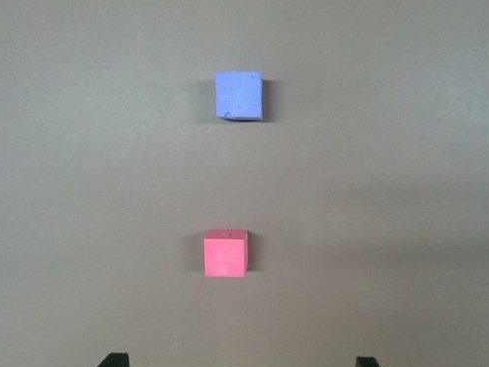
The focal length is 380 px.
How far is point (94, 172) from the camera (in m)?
0.606
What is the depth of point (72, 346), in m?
0.677
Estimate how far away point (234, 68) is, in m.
0.566
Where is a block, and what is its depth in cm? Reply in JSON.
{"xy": [238, 88], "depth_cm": 51.8}
